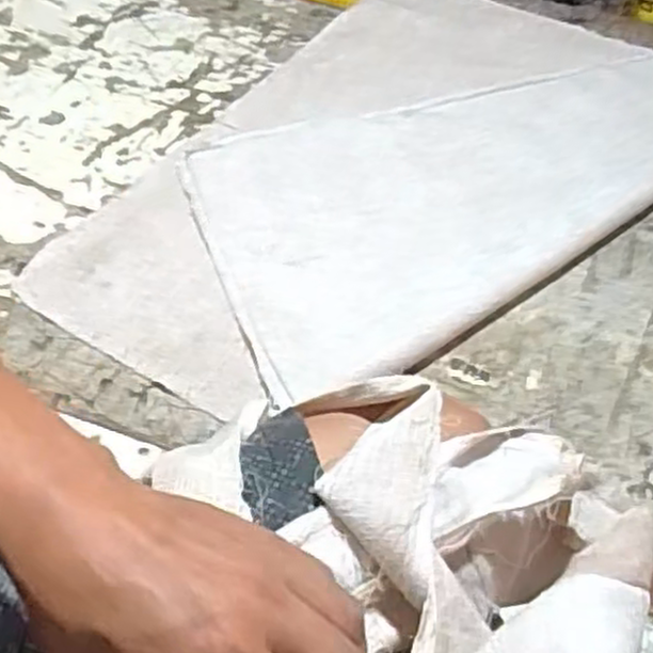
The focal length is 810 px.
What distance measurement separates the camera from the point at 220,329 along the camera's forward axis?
0.71 m

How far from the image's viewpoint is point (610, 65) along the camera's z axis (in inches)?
37.94

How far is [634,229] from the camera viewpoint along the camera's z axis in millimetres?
786

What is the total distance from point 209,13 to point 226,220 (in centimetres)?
40.5

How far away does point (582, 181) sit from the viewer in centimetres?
80.7

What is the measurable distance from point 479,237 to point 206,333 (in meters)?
0.27

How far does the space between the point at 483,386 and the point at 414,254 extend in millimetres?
157

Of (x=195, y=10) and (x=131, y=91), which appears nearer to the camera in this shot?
(x=131, y=91)

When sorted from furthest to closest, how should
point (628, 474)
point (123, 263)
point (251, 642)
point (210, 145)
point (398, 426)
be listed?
point (210, 145) → point (123, 263) → point (628, 474) → point (398, 426) → point (251, 642)

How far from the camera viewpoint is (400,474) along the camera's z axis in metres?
0.41

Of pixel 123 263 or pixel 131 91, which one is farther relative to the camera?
pixel 131 91

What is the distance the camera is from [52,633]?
0.923ft

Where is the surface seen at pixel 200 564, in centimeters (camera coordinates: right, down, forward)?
(-4.5, 8.5, 29.0)

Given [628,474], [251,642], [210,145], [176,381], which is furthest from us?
[210,145]

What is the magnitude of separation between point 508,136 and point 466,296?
25.6cm

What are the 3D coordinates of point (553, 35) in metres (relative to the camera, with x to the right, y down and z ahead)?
(0.288, -0.370, 1.016)

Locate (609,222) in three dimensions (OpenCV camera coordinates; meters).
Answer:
(0.274, -0.101, 0.768)

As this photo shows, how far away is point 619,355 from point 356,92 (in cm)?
45.1

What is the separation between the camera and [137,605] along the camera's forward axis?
275 millimetres

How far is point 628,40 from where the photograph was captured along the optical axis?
1012 millimetres

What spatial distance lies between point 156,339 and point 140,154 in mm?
263

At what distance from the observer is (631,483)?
0.60 metres

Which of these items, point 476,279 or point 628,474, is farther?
point 476,279
